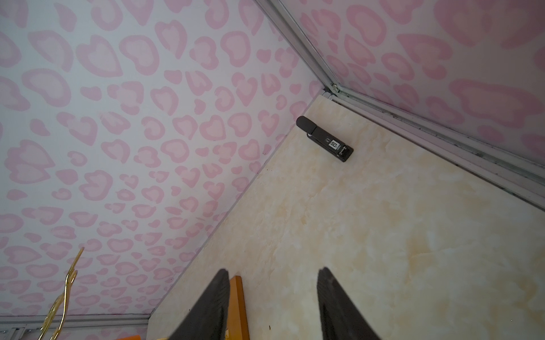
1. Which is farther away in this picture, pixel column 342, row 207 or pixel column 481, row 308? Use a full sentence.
Of pixel column 342, row 207 and pixel column 481, row 308, the one farther from the camera is pixel column 342, row 207.
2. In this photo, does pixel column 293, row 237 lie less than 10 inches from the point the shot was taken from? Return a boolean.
false
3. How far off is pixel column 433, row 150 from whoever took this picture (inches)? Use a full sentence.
From the look of it, pixel column 433, row 150 is 12.0 inches from the camera.
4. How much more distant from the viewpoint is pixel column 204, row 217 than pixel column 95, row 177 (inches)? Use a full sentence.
Relative to the camera, pixel column 204, row 217 is deeper than pixel column 95, row 177 by 7.3 inches.
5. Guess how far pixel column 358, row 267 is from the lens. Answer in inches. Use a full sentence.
Relative to the camera, pixel column 358, row 267 sits at a depth of 12.3 inches.
